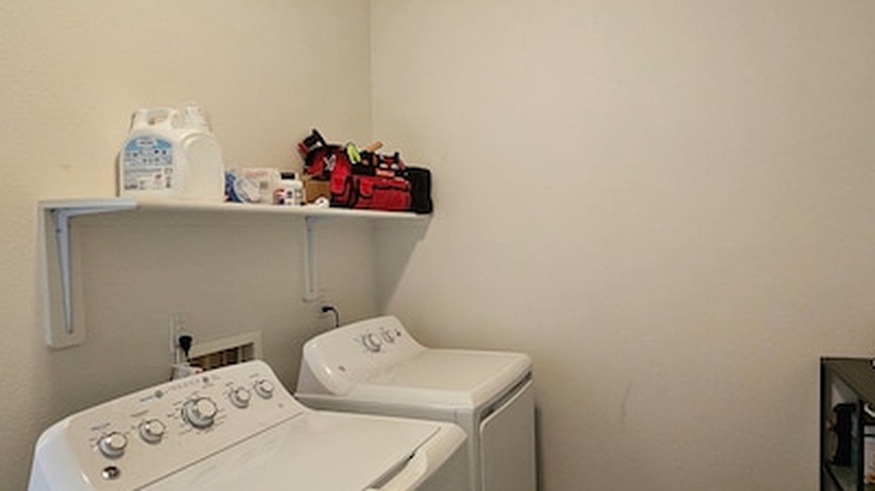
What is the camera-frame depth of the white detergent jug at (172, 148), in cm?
142.4
